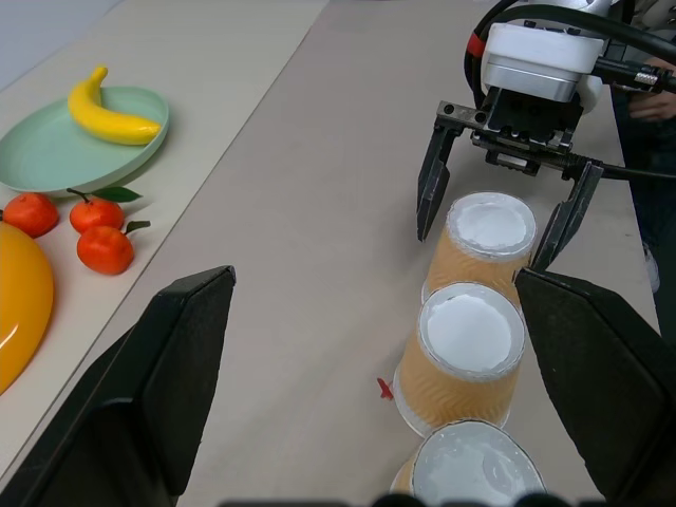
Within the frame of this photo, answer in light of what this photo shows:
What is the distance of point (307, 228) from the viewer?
36.7 centimetres

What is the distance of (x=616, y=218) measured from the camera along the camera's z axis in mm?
342

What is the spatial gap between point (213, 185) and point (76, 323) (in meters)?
0.175

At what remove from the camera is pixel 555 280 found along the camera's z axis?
0.087 m

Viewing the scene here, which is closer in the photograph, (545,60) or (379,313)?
(545,60)

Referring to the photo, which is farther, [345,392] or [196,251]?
[196,251]

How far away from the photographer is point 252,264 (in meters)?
0.348

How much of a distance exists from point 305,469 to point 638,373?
0.724ft

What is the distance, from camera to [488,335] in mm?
199

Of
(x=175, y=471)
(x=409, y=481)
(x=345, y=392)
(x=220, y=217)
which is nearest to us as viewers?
(x=175, y=471)

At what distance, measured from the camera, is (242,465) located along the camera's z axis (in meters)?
0.249

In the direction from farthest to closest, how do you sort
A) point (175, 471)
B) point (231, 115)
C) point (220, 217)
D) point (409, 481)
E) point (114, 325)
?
1. point (231, 115)
2. point (220, 217)
3. point (114, 325)
4. point (409, 481)
5. point (175, 471)

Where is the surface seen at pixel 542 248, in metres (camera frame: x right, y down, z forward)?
(0.122, -0.004, 0.247)

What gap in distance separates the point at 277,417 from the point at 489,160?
0.217 m

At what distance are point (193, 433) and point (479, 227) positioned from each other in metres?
0.202

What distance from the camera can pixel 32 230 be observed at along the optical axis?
0.382m

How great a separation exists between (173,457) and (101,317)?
1.007ft

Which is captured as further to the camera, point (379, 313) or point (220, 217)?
point (220, 217)

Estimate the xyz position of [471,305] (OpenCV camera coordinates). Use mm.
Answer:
(67, 25, 209)

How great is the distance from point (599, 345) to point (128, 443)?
78mm

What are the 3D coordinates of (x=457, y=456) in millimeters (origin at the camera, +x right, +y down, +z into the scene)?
(48, 80, 165)

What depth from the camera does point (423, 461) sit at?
0.164 metres

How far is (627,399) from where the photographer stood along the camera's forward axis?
65 millimetres
